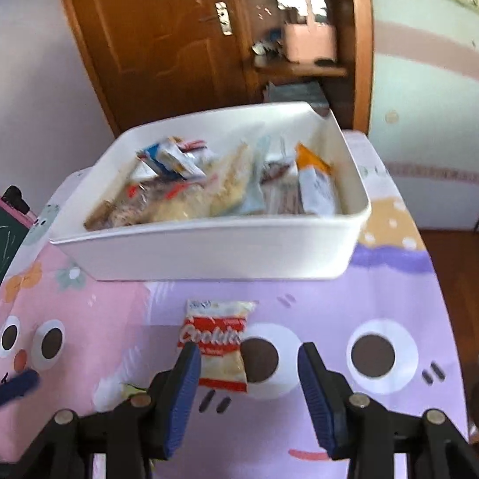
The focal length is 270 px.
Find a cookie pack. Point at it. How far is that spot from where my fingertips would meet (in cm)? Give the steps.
Where the fingertips would meet: at (250, 353), depth ~ 12.9 cm
Cookie pack: at (214, 345), depth ~ 21.3 cm
Forward = object depth - fingertip depth = 21.3 - 12.9 = 8.4 cm
Right of the fingertips ~ -2.9 cm
Down from the fingertips ~ 1.8 cm
Distance = sqrt(forward**2 + right**2 + down**2) = sqrt(8.4**2 + (-2.9)**2 + 1.8**2) = 9.1 cm
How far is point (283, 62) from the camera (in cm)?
70.5
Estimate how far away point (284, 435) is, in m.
0.178
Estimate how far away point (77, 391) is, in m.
0.216
